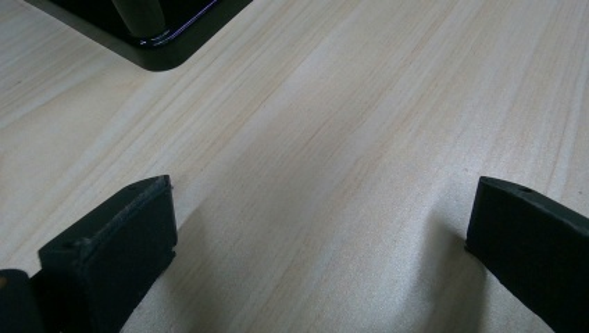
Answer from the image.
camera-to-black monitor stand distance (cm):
12
